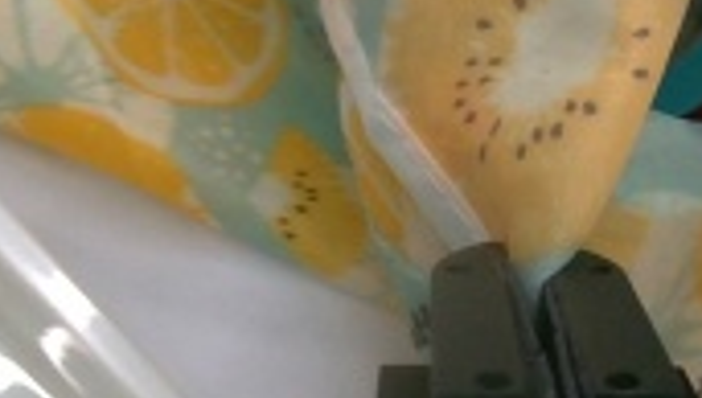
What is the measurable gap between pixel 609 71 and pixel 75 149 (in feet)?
0.296

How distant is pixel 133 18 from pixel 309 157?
1.45 inches

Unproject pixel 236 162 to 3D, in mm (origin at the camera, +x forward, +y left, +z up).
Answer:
(152, 19, 6)

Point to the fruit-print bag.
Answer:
(552, 34)

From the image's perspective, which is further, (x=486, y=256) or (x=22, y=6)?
(x=22, y=6)

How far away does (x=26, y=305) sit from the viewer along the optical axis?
0.395ft

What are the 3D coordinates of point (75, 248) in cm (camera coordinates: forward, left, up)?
(15.4, 4.6, -0.8)

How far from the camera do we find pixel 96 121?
145mm

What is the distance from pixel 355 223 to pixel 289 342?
24mm

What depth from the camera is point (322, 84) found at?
0.174 meters

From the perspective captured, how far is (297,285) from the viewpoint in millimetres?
163

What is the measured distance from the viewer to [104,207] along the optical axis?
0.518 ft

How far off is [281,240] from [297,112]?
0.086 ft

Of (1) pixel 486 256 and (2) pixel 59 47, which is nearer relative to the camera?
(1) pixel 486 256

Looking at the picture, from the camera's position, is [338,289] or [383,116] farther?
[338,289]

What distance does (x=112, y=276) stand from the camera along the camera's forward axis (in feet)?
0.506

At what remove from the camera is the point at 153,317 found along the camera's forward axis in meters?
0.154

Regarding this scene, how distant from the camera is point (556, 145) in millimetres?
93
